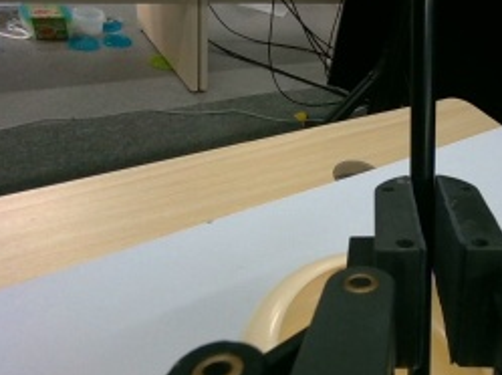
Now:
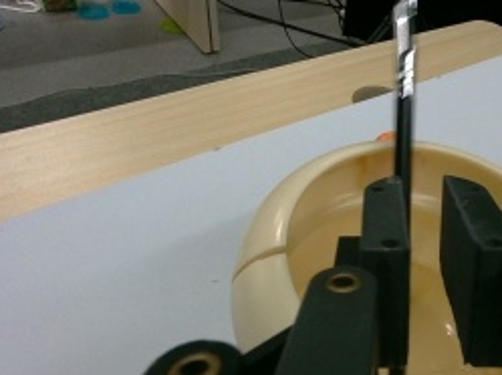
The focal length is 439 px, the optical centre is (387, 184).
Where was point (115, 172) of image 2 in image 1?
[114, 237]
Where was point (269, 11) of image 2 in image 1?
[257, 54]
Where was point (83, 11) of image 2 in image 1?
[74, 41]
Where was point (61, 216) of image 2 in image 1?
[66, 283]
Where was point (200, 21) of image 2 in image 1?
[190, 61]
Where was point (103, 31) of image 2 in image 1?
[92, 63]
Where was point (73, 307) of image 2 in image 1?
[74, 372]
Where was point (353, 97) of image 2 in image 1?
[335, 172]
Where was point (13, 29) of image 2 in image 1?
[0, 55]
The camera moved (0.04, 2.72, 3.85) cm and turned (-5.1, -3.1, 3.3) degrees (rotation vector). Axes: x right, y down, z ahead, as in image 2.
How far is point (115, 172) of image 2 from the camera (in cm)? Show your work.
In image 1: (114, 237)
Lens distortion: small
Corrected for the turn = (114, 237) rotated by (5.1, 3.1, -3.3) degrees = (150, 211)
Disparity in y = 211 - 172 = 39 px
Pixels from centre = 211 - 184 = 27 px
Depth = (focal length × move down - pixels from centre × move ahead) / disparity = (439 × 2.72 - 27 × 3.85) / 39 = (1194.08 - 103.95) / 39 = 1090.13 / 39 = 28.0 cm
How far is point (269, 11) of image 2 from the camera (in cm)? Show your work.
In image 1: (257, 54)
Lens distortion: small
Corrected for the turn = (257, 54) rotated by (5.1, 3.1, -3.3) degrees = (271, 20)
Disparity in y = 20 - 11 = 9 px, too small to triangulate
Depth by eye ≈ 190.6 cm
